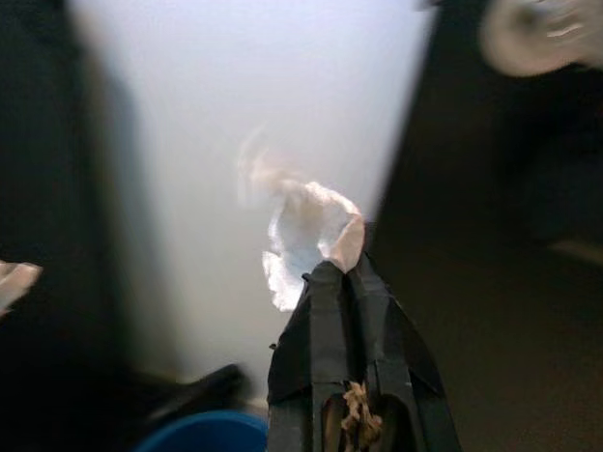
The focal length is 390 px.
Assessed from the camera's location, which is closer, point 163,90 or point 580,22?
point 580,22

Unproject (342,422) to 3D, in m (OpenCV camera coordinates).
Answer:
(0.006, 0.031, 0.062)

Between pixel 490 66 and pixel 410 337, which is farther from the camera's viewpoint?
pixel 490 66

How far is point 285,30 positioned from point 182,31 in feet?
0.40

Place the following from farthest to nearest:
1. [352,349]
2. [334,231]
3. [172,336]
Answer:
[172,336]
[334,231]
[352,349]

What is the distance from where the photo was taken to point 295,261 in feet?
0.39

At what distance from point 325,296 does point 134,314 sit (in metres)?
0.82

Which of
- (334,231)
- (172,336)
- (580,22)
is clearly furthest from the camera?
(172,336)

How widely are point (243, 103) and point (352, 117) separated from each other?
134 millimetres

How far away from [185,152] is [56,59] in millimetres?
175

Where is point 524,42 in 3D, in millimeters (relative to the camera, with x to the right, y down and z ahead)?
(141, -116, 247)

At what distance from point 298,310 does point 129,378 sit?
891mm

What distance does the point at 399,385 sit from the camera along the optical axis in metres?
0.06

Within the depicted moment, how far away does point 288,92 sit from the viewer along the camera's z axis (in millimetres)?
460

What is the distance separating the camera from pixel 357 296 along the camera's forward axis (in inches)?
3.22

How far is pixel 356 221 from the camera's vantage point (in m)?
0.10

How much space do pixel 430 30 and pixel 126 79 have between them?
15.32 inches

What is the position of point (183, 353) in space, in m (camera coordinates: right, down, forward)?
(-0.250, 0.270, 0.829)

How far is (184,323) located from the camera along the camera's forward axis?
2.581ft

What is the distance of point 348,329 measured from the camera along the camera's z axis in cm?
7.6

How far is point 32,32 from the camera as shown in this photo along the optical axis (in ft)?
1.25

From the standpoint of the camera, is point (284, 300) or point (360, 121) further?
point (360, 121)

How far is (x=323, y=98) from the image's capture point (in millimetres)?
456
